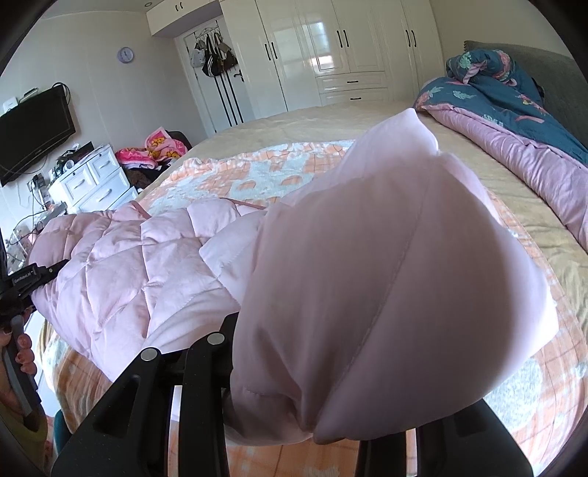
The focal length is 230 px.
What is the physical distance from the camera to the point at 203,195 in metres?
0.582

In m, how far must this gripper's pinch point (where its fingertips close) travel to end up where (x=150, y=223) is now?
0.172

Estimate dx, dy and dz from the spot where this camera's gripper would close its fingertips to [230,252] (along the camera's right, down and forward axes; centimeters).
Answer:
(-4.0, -2.9, 0.9)

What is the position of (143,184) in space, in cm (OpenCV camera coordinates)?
(-112.9, -42.8, 140.1)

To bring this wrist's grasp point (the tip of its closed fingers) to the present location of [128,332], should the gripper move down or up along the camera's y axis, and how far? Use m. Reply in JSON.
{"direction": "down", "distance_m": 0.027}

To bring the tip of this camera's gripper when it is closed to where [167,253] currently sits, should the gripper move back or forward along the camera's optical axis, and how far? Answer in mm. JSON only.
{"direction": "forward", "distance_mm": 30}

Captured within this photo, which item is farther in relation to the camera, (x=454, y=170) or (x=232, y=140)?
(x=232, y=140)

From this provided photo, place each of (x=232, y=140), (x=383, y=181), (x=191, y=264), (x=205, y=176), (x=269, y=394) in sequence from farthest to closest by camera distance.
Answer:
(x=232, y=140) > (x=205, y=176) > (x=191, y=264) > (x=383, y=181) > (x=269, y=394)

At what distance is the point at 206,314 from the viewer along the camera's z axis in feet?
0.369

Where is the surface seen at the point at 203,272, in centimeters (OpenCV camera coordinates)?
(-5.7, 2.0, 13.6)

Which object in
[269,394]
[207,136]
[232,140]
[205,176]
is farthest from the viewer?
[207,136]

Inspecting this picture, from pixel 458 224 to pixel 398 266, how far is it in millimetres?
27

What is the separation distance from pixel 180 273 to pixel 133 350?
0.065 metres

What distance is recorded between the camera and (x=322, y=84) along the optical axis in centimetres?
202.1

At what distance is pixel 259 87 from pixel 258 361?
273.0 cm

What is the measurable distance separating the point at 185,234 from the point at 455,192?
193 millimetres

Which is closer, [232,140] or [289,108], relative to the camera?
[232,140]

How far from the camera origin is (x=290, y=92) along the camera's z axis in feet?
6.938

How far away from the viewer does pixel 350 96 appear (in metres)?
2.065

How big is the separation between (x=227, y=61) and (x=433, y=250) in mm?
3305

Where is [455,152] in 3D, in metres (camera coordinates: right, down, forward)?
(0.481, -0.261, 0.498)

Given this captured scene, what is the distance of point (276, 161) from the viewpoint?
633 millimetres

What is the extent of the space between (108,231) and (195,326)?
0.204 m

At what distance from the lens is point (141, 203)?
67.4 cm

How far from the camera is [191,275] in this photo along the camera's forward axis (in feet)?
0.445

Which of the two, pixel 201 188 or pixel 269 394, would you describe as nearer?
pixel 269 394

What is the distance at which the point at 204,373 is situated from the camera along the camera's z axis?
5.5 centimetres
